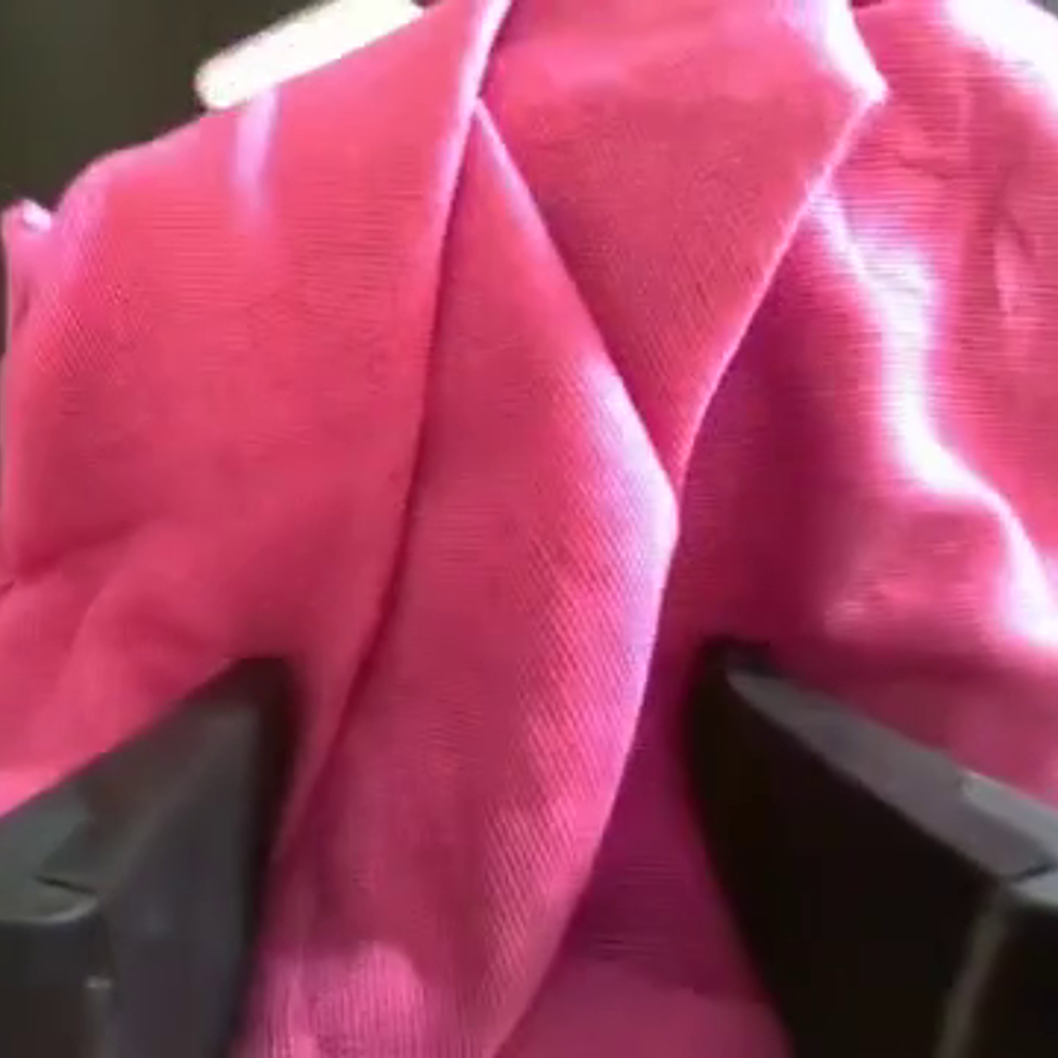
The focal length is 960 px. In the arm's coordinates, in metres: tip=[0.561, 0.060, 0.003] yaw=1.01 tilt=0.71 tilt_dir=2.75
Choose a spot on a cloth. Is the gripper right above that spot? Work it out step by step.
Cloth: pixel (474, 442)
Going straight down, the gripper lands at: (496, 696)
Gap right in the picture ≈ 0.000 m
Gap up in the picture ≈ 0.021 m
Picture right, in the arm's axes = (cos(yaw), sin(yaw)) = (cos(1.01), sin(1.01)) = (0.532, 0.847)
Picture up, in the arm's axes = (-sin(yaw), cos(yaw)) = (-0.847, 0.532)
Move = gap right × picture right + gap up × picture up = 0.000 × (0.532, 0.847) + 0.021 × (-0.847, 0.532) = (-0.018, 0.011) m
New position = tip + move = (0.561, 0.060) + (-0.018, 0.011) = (0.543, 0.071) m
Distance to move = √((-0.018)² + 0.011²) = 0.021 m
Lined up (within 0.02 m)? 0.021 ≥ 0.02, so no
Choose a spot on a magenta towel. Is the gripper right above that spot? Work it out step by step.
Magenta towel: pixel (474, 824)
Going straight down, the gripper lands at: (496, 696)
Gap right in the picture ≈ -0.002 m
Gap up in the picture ≈ -0.014 m
Picture right, in the arm's axes = (cos(yaw), sin(yaw)) = (cos(1.01), sin(1.01)) = (0.532, 0.847)
Picture up, in the arm's axes = (-sin(yaw), cos(yaw)) = (-0.847, 0.532)
Move = gap right × picture right + gap up × picture up = -0.002 × (0.532, 0.847) + (-0.014) × (-0.847, 0.532) = (0.011, -0.009) m
New position = tip + move = (0.561, 0.060) + (0.011, -0.009) = (0.572, 0.051) m
Distance to move = √(0.011² + (-0.009)²) = 0.014 m
Lined up (within 0.02 m)? 0.014 < 0.02, so yes
